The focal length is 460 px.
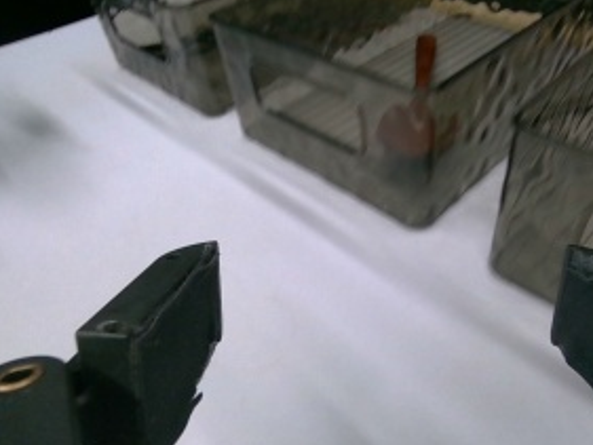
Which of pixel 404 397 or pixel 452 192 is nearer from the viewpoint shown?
pixel 404 397

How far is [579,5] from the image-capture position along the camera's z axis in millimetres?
226

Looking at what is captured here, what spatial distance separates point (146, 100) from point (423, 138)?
25.0cm

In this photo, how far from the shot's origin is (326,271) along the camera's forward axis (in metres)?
0.214

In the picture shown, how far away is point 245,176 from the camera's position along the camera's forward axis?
0.911 feet

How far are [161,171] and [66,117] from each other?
0.410 ft

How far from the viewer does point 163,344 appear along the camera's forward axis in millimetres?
70

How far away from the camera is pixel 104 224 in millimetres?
265

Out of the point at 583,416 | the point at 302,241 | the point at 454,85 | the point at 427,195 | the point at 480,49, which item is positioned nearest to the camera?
the point at 583,416

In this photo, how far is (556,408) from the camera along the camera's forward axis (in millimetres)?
151

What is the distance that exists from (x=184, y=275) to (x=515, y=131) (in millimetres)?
125

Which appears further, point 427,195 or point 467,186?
point 467,186

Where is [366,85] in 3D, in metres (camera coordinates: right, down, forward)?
(0.029, -0.057, 0.191)

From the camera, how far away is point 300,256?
22.4 centimetres

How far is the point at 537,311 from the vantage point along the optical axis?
17.9 centimetres

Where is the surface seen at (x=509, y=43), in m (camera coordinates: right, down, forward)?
(0.094, -0.079, 0.194)

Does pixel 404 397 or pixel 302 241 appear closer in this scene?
pixel 404 397

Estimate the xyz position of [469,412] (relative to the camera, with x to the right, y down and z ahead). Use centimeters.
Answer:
(6.2, 6.8, 15.6)

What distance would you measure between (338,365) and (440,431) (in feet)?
0.146

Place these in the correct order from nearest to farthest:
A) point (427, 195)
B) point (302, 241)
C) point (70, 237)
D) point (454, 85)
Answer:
point (454, 85)
point (427, 195)
point (302, 241)
point (70, 237)

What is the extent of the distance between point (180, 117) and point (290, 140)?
11.4 cm

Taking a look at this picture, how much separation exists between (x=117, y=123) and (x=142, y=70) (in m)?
0.060

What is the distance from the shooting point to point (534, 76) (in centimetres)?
23.0
